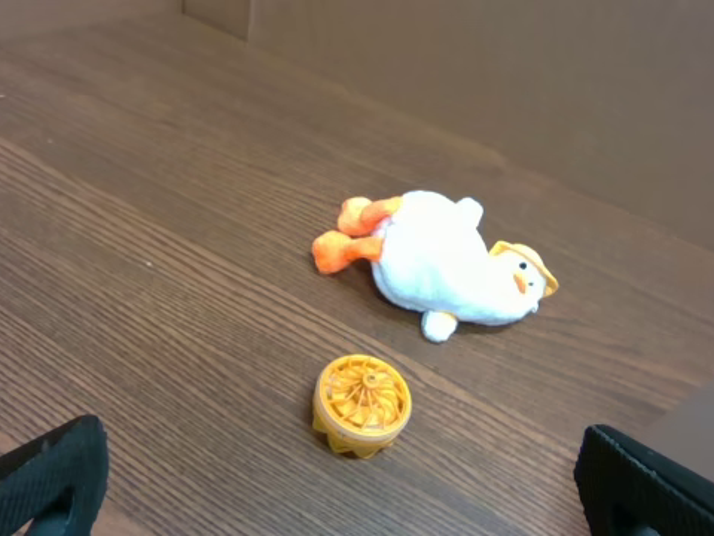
Query: tcp to the white plush duck along the approach axis, how far
A rough figure will do.
Result: Looks like 204 millimeters.
Query: For the white plush duck, what's the left/right correction for the gripper? A rough figure will do.
Result: Around 66 millimeters right.
Query: Lateral offset, tool tip to the yellow round toy? A rough figure will do.
Result: Around 9 millimeters right.
Query: Determine the axial distance between the fingertips and the yellow round toy. A rough figure will do.
Result: 126 millimeters in the pointing direction.
